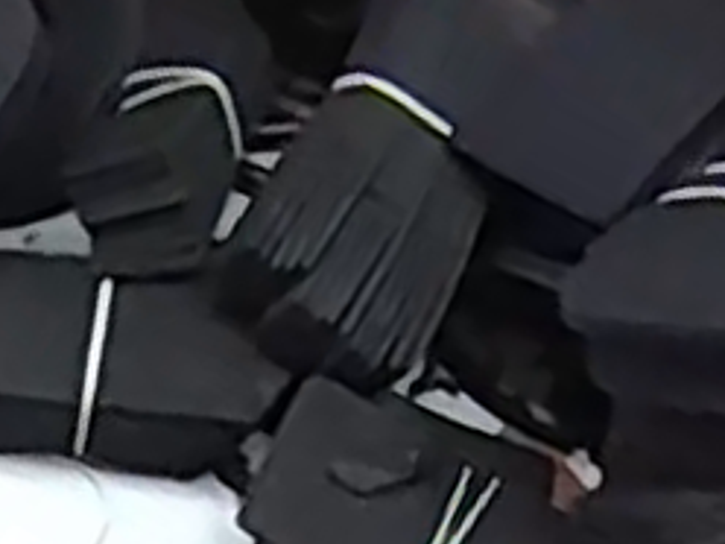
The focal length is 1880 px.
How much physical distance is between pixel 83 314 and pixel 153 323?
0.02m

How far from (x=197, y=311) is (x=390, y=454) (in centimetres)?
8.0

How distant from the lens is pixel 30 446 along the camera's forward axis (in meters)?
0.60

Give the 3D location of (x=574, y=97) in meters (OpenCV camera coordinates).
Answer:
(0.064, -0.053, 0.573)

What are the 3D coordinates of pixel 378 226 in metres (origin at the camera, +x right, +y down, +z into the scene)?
(0.005, -0.014, 0.579)

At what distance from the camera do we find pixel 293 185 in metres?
0.58

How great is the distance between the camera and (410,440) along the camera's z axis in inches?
22.71

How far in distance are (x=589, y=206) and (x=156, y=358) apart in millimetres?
144

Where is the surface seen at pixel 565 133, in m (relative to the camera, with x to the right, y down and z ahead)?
(0.061, -0.042, 0.572)

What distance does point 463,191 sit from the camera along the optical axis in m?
0.59

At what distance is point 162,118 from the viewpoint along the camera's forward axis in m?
0.61

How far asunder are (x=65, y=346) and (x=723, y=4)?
0.23m

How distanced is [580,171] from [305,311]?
0.305ft

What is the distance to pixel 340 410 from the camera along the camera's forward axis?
583mm

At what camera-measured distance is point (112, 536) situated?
1.980 feet

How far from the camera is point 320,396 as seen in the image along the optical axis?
0.59 meters

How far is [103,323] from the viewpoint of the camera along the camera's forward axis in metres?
0.59
